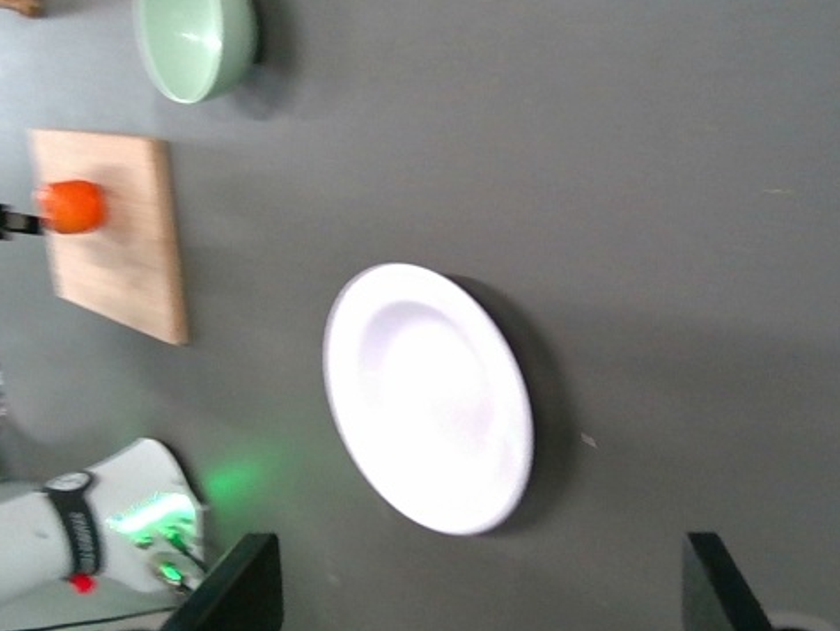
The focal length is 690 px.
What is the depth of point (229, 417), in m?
0.799
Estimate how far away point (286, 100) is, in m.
0.610
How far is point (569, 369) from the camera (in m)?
0.486
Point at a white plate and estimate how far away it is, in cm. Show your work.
Pixel: (427, 399)
Edge pixels: (365, 271), (492, 525)
Size in pixels = √((492 - 365)² + (525 - 271)²) = 284 px
True size ≈ 21.9 cm
Distance from the camera = focal length × true size / size in pixels = 690 × 21.9 / 284 = 53.2 cm
